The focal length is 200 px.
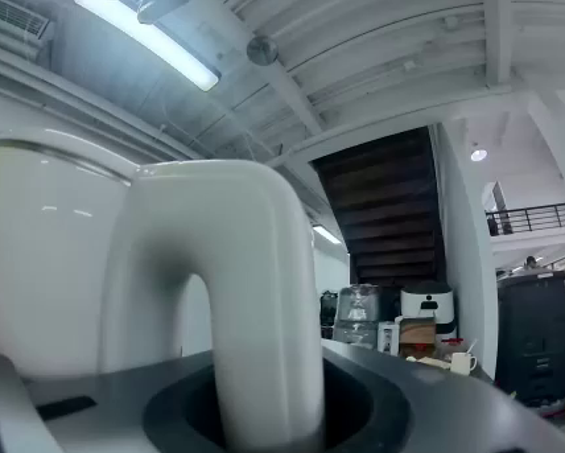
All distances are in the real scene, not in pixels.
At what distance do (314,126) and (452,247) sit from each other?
2.122 metres

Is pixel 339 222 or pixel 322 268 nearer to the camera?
pixel 339 222

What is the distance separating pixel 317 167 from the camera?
2.446 metres

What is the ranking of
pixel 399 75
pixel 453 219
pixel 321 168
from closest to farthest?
pixel 399 75
pixel 453 219
pixel 321 168

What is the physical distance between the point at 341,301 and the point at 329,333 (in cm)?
133.5

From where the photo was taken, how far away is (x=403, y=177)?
2.135m

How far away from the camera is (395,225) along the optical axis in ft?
8.310

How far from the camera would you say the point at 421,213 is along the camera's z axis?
7.187ft

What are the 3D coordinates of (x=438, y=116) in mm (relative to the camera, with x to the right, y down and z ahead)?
(1369, -1001, 1398)

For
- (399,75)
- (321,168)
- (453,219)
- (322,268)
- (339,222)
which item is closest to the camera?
(399,75)

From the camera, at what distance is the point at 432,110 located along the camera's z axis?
135.9 centimetres

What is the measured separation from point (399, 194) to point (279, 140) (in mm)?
1580

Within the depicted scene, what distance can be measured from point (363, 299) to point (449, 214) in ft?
4.745

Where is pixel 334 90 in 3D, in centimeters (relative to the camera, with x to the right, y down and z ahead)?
(48.0, -127.6, 166.3)

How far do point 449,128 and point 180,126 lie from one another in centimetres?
278.4

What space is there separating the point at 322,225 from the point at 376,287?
2064mm

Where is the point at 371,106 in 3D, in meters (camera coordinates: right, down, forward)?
(0.822, -1.134, 1.647)

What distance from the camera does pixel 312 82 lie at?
1622mm

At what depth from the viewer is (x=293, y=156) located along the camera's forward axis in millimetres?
2232

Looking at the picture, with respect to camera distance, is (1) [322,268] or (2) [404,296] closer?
(2) [404,296]

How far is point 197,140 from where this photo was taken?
7.715 ft

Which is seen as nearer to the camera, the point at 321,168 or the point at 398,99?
the point at 398,99

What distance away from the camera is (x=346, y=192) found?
8.490 feet
